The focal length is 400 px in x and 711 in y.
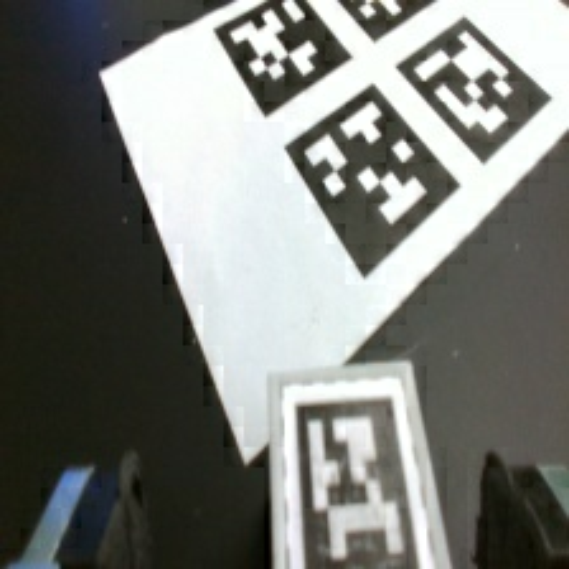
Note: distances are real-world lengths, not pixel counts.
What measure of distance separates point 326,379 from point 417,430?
0.061 feet

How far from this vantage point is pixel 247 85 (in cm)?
18.0

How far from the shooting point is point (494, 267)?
0.14 metres

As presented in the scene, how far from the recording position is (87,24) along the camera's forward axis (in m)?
0.20

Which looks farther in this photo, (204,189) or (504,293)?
(204,189)

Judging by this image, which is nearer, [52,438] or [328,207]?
[52,438]

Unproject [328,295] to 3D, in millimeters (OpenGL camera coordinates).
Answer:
(13, -3, -131)

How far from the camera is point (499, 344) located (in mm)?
124

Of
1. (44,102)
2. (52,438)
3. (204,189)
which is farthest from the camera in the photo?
(44,102)

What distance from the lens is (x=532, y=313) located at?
0.13 metres

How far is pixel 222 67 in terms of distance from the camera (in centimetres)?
18.6

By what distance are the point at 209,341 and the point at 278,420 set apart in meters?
0.05

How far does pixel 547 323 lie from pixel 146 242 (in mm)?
133

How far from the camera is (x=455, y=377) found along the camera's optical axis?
119 millimetres

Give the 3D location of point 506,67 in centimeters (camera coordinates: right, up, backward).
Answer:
(10.0, 5.5, -18.5)

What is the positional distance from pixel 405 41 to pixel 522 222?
0.08 m

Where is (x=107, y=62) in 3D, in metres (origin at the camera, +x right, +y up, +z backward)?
(-0.084, 0.057, -0.188)

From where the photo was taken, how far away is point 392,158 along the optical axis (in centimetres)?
15.9

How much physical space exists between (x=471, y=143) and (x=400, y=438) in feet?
0.36

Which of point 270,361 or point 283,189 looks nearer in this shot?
point 270,361

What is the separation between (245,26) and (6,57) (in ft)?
0.37

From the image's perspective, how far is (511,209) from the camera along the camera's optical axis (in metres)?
0.15

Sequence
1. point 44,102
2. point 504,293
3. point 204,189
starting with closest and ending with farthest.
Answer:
point 504,293, point 204,189, point 44,102
